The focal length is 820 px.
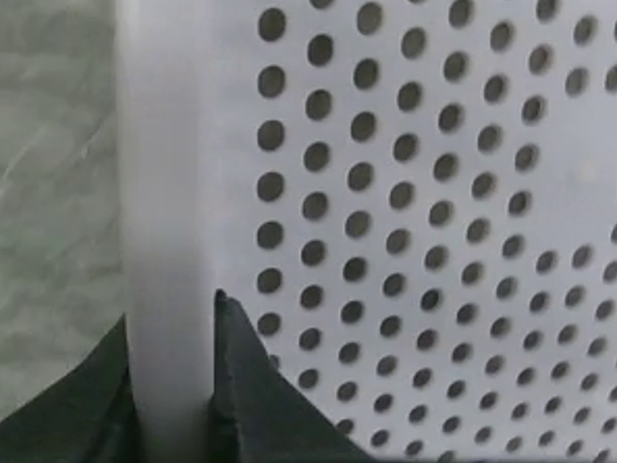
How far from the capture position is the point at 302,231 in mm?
181

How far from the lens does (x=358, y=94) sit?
0.170m

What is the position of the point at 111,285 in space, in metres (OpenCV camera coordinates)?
(-0.046, 0.012, 0.185)

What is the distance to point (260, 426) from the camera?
0.088m

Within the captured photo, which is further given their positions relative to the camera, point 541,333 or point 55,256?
point 541,333

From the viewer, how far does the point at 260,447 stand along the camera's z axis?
0.268 feet

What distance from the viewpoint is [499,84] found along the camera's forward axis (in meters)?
0.181

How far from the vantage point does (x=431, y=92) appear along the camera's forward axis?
176mm

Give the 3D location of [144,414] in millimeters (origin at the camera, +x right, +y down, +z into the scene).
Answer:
(-20, 22, 97)

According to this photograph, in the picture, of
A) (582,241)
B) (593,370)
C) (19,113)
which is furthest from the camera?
(593,370)

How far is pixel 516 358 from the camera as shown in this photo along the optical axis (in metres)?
0.223

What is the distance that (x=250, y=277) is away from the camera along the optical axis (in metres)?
0.181

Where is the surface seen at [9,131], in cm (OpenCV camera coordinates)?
(-6.2, -2.0, 16.2)

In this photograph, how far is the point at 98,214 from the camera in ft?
0.579

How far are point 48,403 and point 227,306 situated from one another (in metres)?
0.050

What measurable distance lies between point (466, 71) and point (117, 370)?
4.20 inches

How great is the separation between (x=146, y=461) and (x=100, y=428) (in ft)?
0.052

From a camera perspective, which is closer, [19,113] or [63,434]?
[63,434]

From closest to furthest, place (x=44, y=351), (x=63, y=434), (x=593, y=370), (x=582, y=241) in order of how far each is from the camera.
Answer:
(x=63, y=434), (x=44, y=351), (x=582, y=241), (x=593, y=370)

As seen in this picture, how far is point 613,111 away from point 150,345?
14.0 cm

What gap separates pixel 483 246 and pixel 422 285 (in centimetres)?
1.7

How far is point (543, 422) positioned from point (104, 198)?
14.1cm
